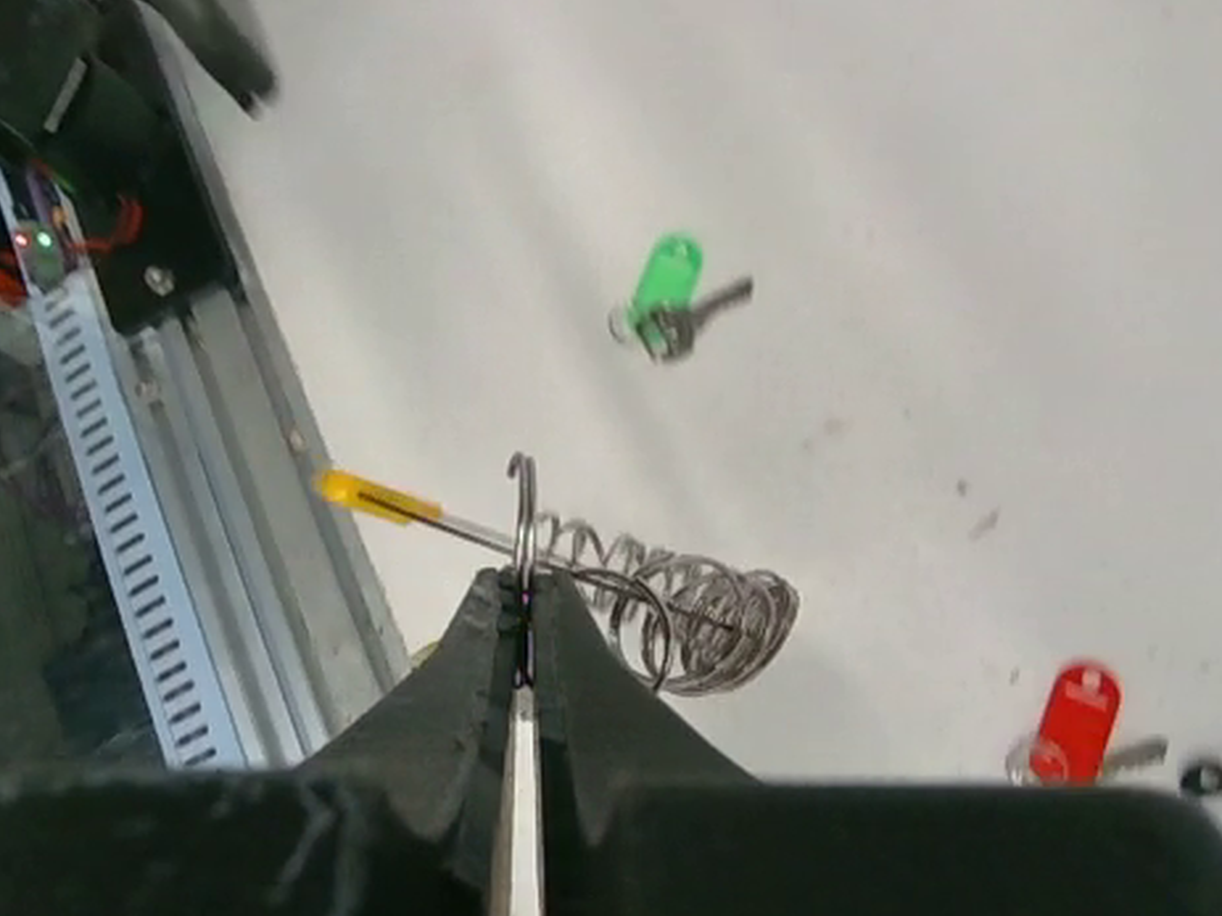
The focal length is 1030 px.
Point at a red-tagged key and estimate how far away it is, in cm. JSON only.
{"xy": [1080, 711], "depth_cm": 36.4}
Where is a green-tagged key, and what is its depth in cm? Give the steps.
Pixel: (671, 273)
Edge pixels: (632, 342), (690, 238)
Size in the image = sqrt((690 - 632)**2 + (342 - 238)**2) = 119 px
True size ~ 5.1 cm
Depth = focal length * true size / size in the image = 1030 * 5.1 / 119 = 44.1 cm
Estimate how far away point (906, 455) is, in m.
0.401
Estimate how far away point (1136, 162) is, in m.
0.399
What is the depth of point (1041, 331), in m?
0.396
